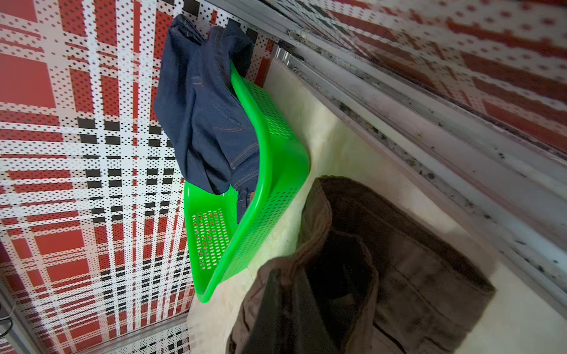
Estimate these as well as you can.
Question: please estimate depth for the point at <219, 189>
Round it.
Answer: Approx. 0.46 m.

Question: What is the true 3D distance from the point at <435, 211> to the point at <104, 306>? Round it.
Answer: Approx. 0.99 m.

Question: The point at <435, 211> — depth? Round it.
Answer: Approx. 0.16 m.

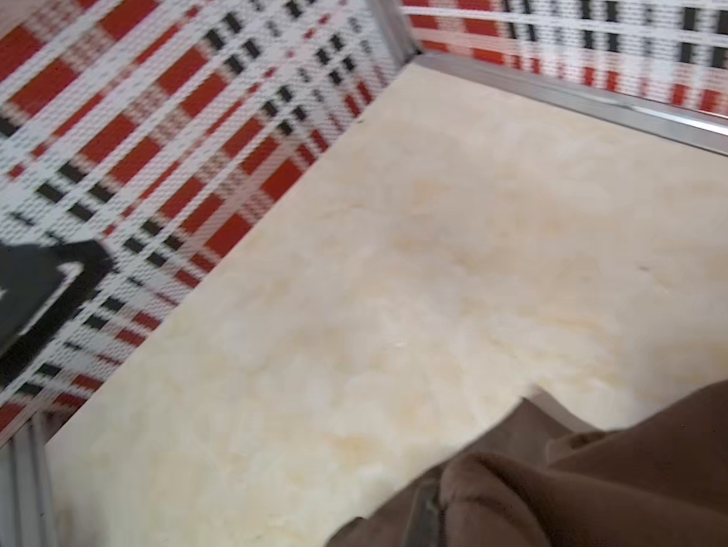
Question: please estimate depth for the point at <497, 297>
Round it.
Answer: Approx. 0.37 m.

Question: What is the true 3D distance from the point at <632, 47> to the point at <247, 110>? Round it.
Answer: Approx. 0.51 m.

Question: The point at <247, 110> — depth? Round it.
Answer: Approx. 0.63 m.

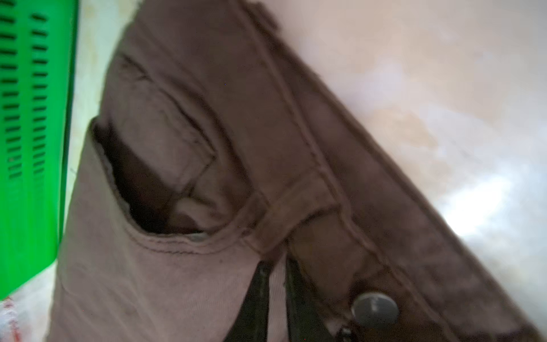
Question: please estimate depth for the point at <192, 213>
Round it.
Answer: Approx. 0.10 m.

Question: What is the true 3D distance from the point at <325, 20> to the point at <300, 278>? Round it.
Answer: Approx. 0.10 m.

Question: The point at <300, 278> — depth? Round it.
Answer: Approx. 0.08 m.

